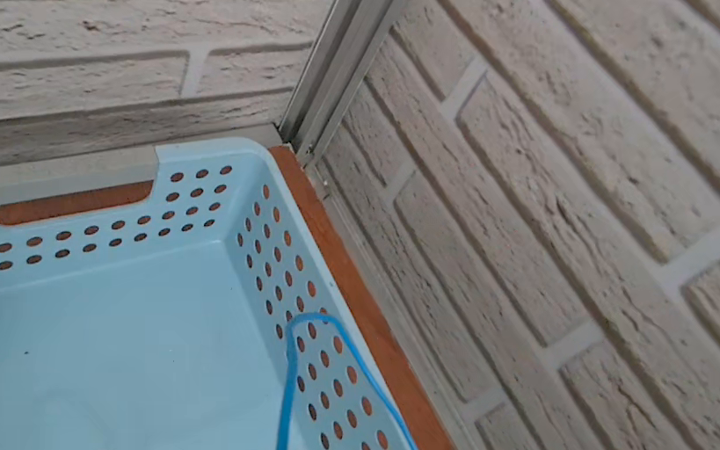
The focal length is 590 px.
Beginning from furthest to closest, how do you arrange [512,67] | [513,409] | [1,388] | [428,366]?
[428,366] > [513,409] > [512,67] > [1,388]

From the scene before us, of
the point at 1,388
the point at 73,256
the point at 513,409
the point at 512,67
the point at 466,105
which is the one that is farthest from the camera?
the point at 513,409

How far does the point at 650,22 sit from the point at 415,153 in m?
0.180

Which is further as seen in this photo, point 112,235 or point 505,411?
point 505,411

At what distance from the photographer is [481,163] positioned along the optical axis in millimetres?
397

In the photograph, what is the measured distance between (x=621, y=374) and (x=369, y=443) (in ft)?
0.492

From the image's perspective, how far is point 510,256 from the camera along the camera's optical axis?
1.305ft

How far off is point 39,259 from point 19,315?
0.029m

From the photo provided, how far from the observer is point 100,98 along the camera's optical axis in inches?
14.19

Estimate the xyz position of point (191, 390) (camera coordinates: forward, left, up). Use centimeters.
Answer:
(32.3, 9.4, -8.3)

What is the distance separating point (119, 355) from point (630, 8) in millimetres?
313

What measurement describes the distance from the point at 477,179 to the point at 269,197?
0.144 m

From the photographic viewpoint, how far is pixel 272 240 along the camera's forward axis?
342 millimetres

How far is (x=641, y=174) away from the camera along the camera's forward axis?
1.050ft

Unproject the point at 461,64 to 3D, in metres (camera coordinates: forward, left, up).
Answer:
(0.390, -0.064, 0.100)

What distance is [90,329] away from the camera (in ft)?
1.027

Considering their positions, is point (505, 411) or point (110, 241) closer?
point (110, 241)

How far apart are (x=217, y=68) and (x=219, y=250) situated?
120mm

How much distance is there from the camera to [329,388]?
0.322 m

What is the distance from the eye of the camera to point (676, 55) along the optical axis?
294mm

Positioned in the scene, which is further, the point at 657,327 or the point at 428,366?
the point at 428,366

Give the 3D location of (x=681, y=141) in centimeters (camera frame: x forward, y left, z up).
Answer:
(30.2, -15.1, 3.9)

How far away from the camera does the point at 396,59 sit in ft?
1.418
